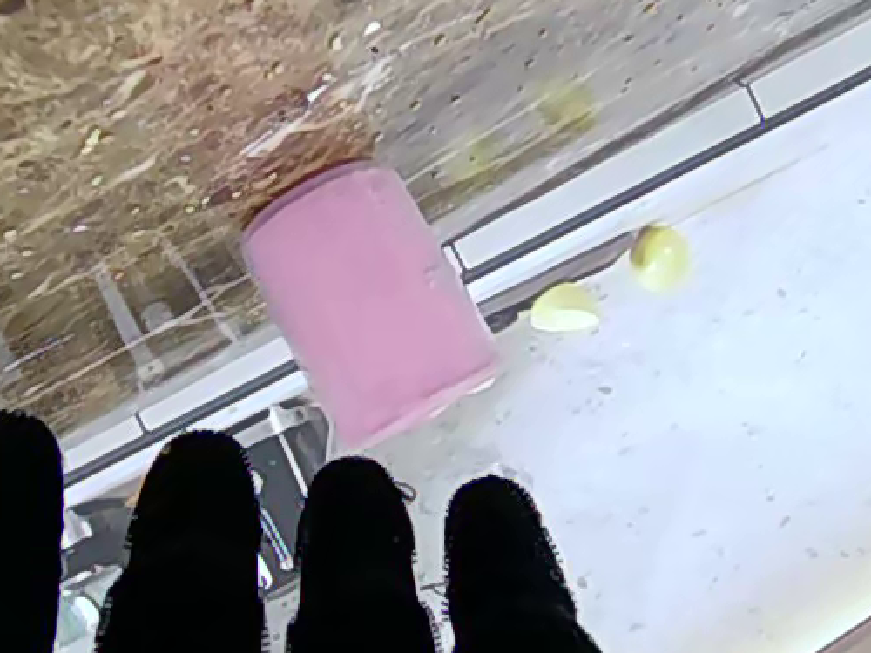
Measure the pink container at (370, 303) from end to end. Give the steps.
Physical span ≈ 8.0 cm
Opposite edges: (305, 182), (430, 417)
Span in pixels = √((430 − 305)² + (417 − 182)²) = 266 px
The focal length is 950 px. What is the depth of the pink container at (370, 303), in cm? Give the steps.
Distance = focal length × physical span ÷ span in pixels = 950 × 8.0 ÷ 266 = 28.6 cm
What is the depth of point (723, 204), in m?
0.671
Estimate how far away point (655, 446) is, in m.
0.657
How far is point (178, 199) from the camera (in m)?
0.250
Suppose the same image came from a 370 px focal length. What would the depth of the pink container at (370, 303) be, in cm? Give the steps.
Distance = focal length × physical span ÷ span in pixels = 370 × 8.0 ÷ 266 = 11.1 cm
